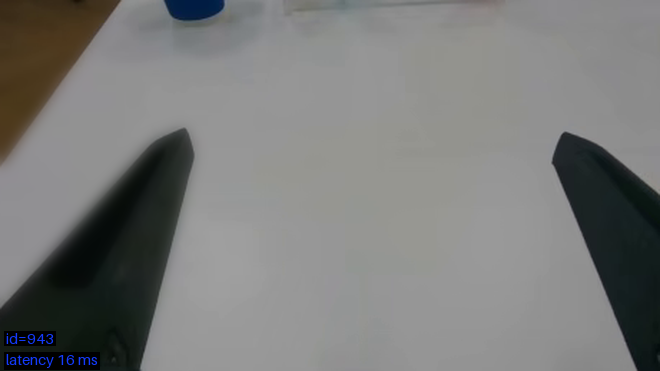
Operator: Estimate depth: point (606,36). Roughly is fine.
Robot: 43cm
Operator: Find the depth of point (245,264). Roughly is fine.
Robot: 27cm
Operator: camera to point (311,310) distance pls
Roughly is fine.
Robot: 25cm
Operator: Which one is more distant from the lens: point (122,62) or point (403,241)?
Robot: point (122,62)
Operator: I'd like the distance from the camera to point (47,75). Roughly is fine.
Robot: 178cm
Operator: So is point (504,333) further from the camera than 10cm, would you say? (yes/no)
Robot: yes
